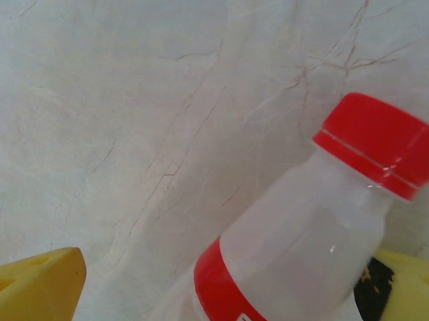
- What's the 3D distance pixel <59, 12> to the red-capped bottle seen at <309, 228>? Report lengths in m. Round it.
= 0.16
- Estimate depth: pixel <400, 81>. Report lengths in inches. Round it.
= 3
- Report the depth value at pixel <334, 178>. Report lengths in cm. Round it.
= 8
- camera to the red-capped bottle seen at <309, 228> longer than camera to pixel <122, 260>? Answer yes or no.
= No.
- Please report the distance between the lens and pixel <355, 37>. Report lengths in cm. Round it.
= 8
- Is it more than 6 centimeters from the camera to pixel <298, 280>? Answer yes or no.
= Yes.
